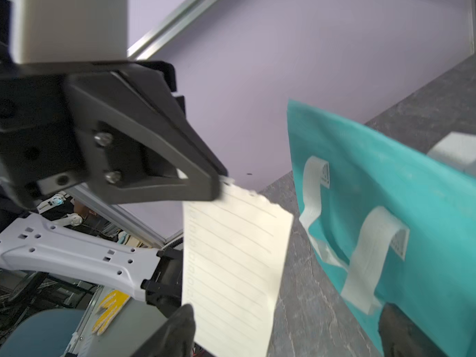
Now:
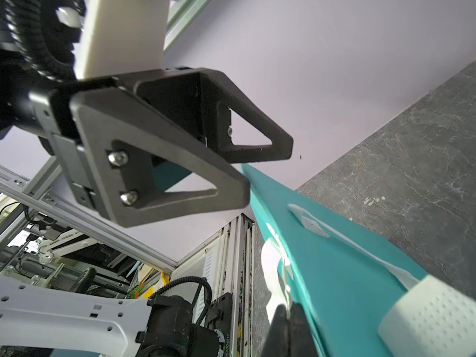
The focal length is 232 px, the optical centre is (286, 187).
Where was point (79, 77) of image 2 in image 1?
moved
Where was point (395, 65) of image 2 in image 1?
[387, 65]
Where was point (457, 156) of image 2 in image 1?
[437, 137]
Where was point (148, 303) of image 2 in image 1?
[157, 253]
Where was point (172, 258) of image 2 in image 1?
[161, 235]
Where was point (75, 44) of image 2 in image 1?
moved
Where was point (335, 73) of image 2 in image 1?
[337, 66]
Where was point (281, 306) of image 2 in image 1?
moved
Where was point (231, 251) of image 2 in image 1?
hidden
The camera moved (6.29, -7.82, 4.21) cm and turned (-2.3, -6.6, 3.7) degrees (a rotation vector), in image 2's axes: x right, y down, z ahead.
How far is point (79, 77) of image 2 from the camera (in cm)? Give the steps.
In image 1: it moved, so can't triangulate
Estimated depth ≈ 10.7 cm
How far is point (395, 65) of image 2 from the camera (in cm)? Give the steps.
In image 1: (387, 65)
Lens distortion: small, but non-square pixels can throw off triangulation
Estimated depth ≈ 46.3 cm
